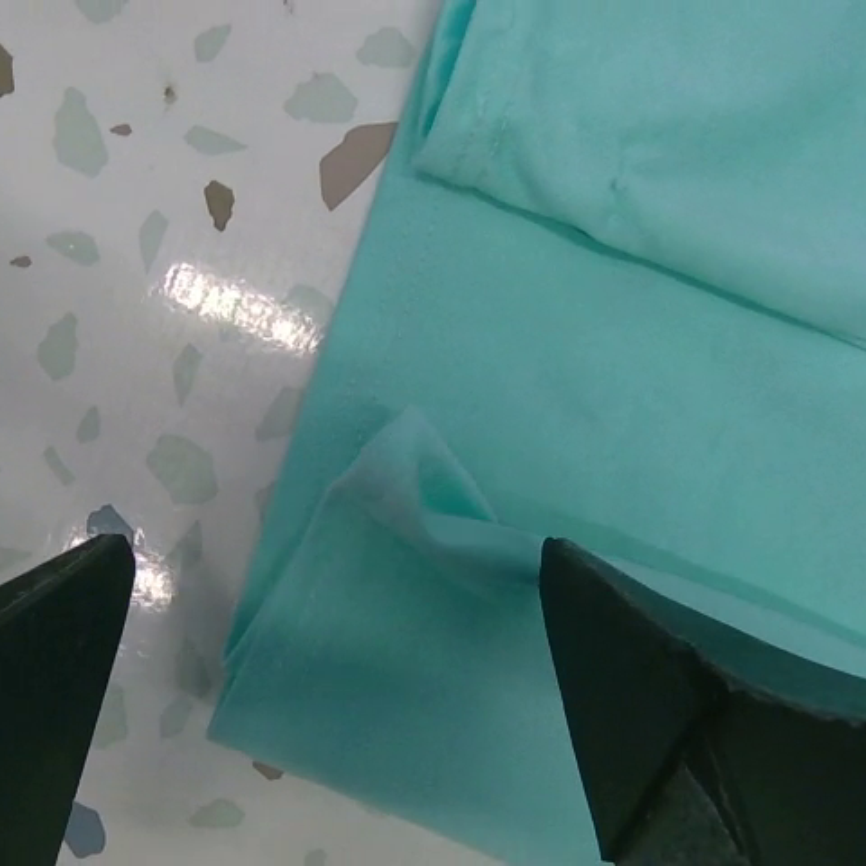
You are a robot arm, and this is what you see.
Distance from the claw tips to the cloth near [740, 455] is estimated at 11 cm.
